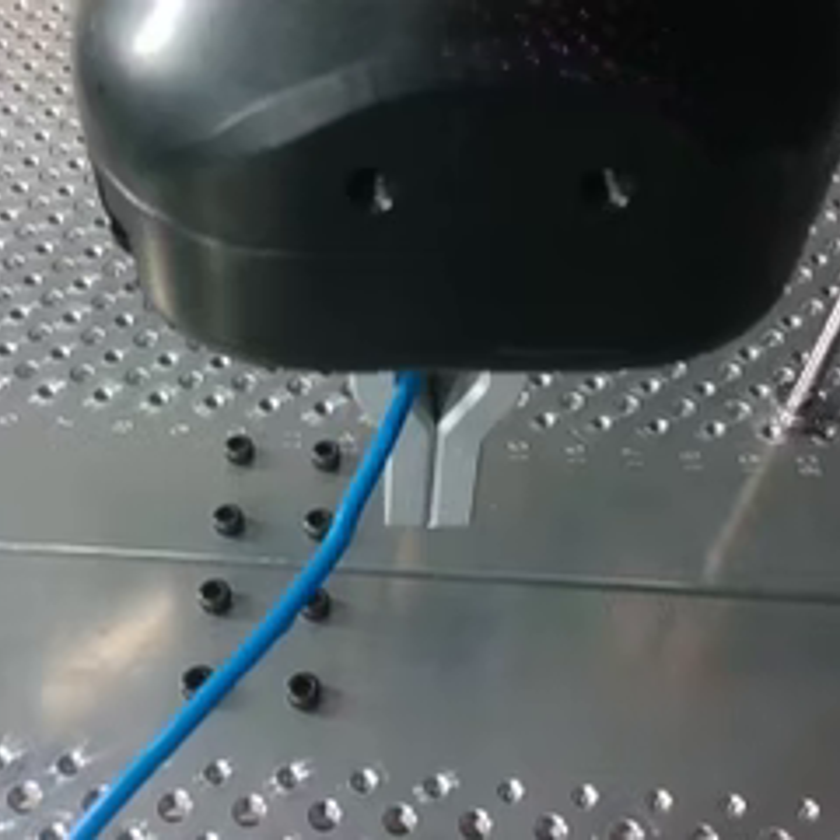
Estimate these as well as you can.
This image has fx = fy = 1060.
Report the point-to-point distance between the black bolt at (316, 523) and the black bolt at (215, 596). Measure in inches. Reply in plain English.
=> The 3D distance between the black bolt at (316, 523) and the black bolt at (215, 596) comes to 1.7 inches.
